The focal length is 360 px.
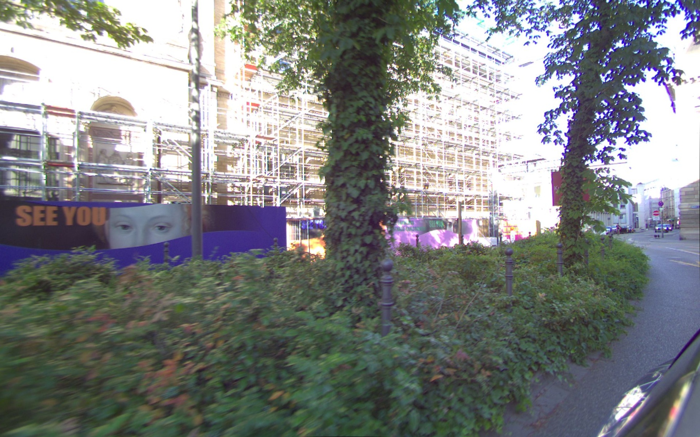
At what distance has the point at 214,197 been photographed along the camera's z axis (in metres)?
20.0

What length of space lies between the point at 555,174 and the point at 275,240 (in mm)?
12444

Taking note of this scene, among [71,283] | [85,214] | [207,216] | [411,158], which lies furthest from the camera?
[411,158]

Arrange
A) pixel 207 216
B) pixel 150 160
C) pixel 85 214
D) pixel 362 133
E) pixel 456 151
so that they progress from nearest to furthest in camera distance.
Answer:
pixel 362 133
pixel 85 214
pixel 207 216
pixel 150 160
pixel 456 151

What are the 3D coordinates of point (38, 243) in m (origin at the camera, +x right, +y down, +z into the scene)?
(-5.68, 0.52, 6.70)

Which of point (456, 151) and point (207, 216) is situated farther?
point (456, 151)

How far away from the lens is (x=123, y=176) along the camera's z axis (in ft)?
50.2

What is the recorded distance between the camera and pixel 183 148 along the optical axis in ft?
59.4

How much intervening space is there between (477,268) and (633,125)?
4311mm

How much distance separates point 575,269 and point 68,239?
9.41 m

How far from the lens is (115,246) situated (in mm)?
7383

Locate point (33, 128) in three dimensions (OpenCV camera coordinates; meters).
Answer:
(-13.51, -3.60, 15.67)

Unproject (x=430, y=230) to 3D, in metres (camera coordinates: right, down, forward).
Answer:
(4.79, 0.89, 20.40)

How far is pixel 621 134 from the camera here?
6.93 meters

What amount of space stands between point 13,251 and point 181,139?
41.0 ft

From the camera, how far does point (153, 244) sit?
7800mm

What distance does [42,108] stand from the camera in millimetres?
13390

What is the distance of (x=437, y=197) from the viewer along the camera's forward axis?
3159cm

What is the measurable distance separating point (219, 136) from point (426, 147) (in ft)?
49.9

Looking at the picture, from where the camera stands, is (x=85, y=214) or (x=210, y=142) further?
(x=210, y=142)

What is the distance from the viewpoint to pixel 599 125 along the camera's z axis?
23.2ft

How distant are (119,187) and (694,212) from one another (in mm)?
46609

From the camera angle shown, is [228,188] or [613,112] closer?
[613,112]
